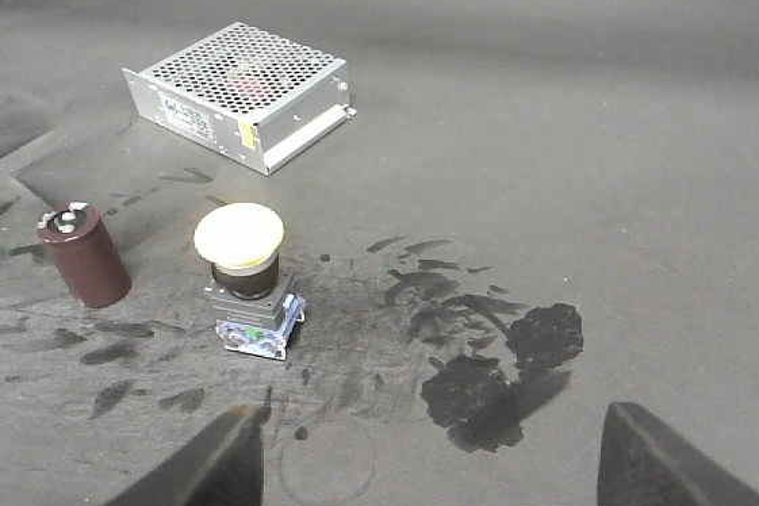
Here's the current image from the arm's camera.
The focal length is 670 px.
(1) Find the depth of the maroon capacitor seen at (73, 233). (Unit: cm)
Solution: 33.5 cm
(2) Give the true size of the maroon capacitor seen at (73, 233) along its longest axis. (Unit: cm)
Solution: 5.5 cm
